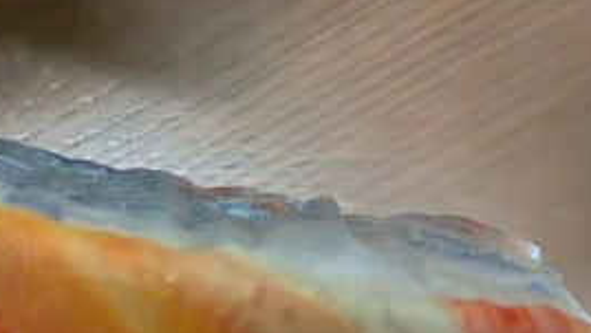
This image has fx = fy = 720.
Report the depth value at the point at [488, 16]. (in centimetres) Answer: Measured from the camera, the point at [488, 16] is 17.6 centimetres away.
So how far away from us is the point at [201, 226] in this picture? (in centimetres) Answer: The camera is separated from the point at [201, 226] by 6.9 centimetres.
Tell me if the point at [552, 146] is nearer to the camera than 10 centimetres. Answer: no
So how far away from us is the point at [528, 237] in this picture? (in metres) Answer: The point at [528, 237] sits 0.200 metres from the camera.
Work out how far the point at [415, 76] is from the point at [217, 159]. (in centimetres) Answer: Measured in 3D, the distance from the point at [415, 76] to the point at [217, 159] is 5.1 centimetres.
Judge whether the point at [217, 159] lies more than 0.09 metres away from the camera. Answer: yes
